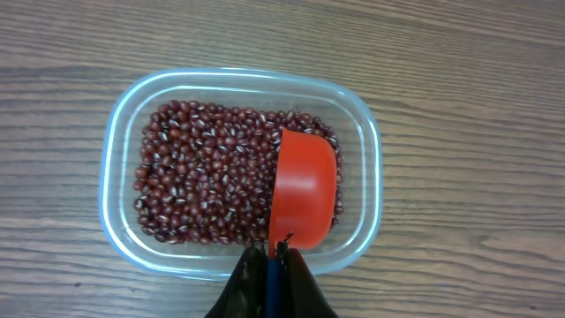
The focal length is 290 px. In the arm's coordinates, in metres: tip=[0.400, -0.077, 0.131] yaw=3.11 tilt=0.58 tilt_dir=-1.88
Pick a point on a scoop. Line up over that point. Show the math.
Scoop: pixel (306, 168)
Spot straight below the gripper: (254, 229)
Gap right in the picture: about 0.018 m
Gap up in the picture: about 0.035 m
Picture right, in the arm's axes = (cos(yaw), sin(yaw)) = (cos(3.11), sin(3.11)) = (-1.000, 0.032)
Picture up, in the arm's axes = (-sin(yaw), cos(yaw)) = (-0.032, -1.000)
Move = gap right * picture right + gap up * picture up = 0.018 * (-1.000, 0.032) + 0.035 * (-0.032, -1.000) = (-0.019, -0.034) m
New position = tip + move = (0.400, -0.077) + (-0.019, -0.034) = (0.381, -0.111) m
Distance to move = sqrt((-0.019)^2 + (-0.034)^2) = 0.039 m
Lined up before moving (within 0.02 m)? 0.039 >= 0.02, so no
